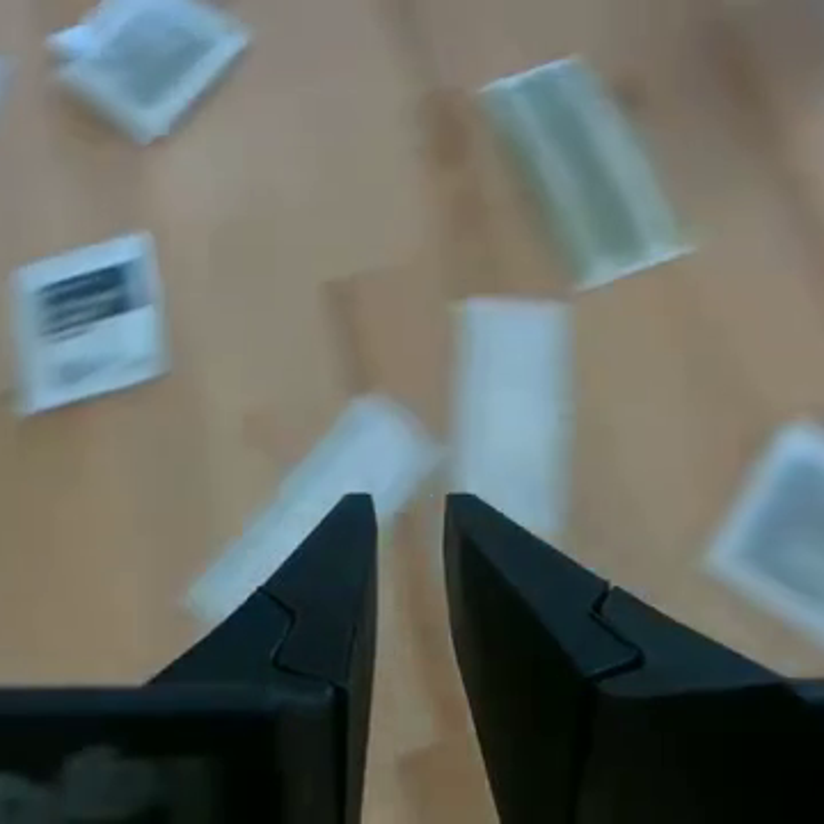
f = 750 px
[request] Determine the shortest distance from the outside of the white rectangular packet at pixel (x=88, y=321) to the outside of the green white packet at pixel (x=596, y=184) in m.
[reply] 0.130 m
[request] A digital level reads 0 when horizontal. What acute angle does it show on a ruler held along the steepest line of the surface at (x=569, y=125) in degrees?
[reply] 0°
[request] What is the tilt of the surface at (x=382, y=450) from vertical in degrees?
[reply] 90°
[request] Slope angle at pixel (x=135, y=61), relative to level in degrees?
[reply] 3°
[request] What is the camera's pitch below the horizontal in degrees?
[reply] 76°
